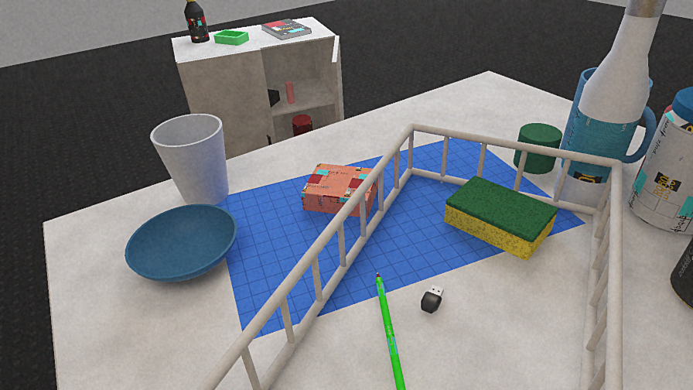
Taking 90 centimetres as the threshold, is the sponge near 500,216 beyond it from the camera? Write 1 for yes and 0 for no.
0
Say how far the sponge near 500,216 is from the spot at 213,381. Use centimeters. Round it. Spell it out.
Thirty-two centimetres.
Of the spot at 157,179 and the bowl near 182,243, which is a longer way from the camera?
The spot at 157,179.
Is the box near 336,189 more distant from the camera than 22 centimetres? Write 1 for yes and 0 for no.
1
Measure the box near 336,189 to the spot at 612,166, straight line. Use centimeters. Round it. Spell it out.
Thirty centimetres.
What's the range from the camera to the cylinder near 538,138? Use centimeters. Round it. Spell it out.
Fifty-five centimetres.
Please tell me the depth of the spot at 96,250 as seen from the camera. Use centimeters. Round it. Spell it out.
Forty-nine centimetres.
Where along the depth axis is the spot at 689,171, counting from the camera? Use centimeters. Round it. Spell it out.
Forty-two centimetres.
